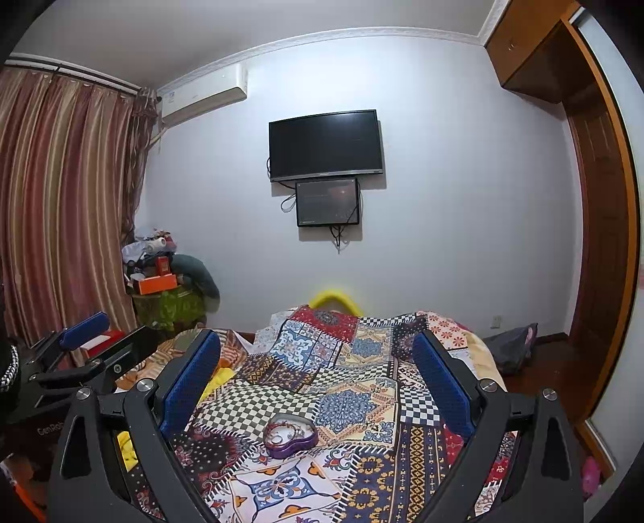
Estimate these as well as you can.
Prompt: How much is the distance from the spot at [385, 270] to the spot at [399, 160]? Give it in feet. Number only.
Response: 2.3

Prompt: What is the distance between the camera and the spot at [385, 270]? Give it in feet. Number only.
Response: 5.1

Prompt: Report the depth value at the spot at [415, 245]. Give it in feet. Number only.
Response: 4.9

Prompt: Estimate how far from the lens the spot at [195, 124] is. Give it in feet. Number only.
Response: 5.6

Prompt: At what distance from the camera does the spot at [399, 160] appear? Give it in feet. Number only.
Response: 4.6

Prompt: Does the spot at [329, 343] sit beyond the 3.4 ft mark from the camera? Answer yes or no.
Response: No.

